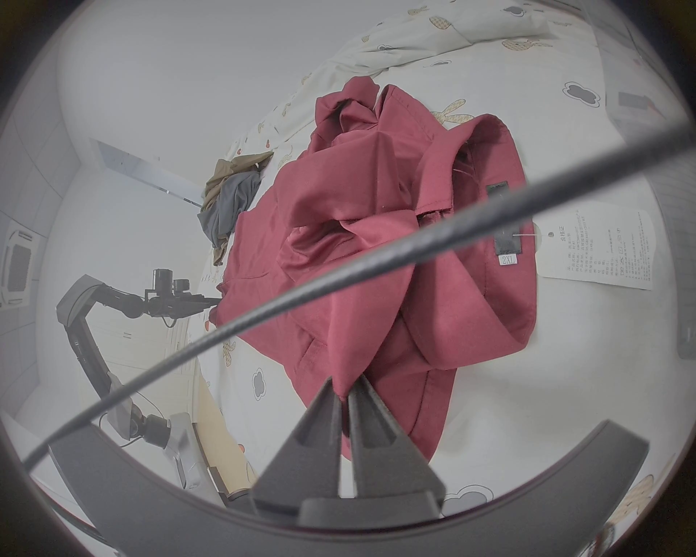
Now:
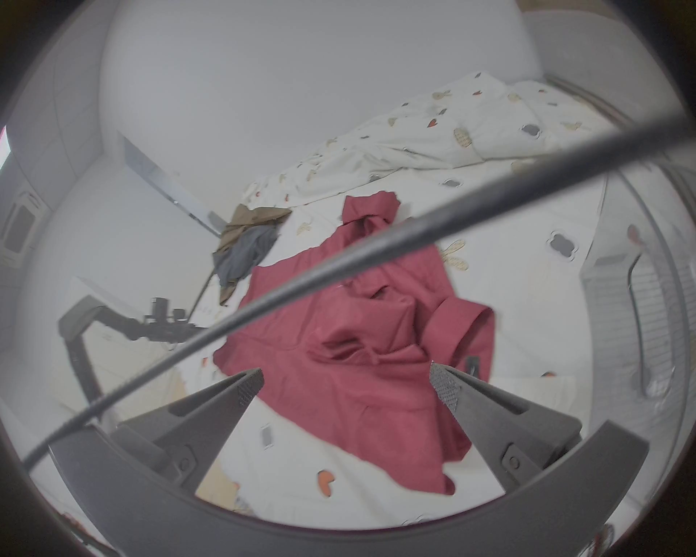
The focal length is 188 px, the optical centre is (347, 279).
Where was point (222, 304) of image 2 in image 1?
[217, 263]
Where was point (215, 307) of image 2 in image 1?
[212, 270]
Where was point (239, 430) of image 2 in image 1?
[235, 385]
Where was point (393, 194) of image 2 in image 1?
[369, 78]
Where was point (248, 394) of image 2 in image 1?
on the gripper
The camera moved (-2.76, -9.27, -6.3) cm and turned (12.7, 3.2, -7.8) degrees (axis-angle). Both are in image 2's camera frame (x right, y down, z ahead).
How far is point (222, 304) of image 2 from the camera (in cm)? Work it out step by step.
In image 1: (217, 263)
Lens distortion: too large to triangulate
Depth ≈ 69.4 cm
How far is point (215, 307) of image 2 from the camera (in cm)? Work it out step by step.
In image 1: (212, 270)
Lens distortion: too large to triangulate
Depth ≈ 75.5 cm
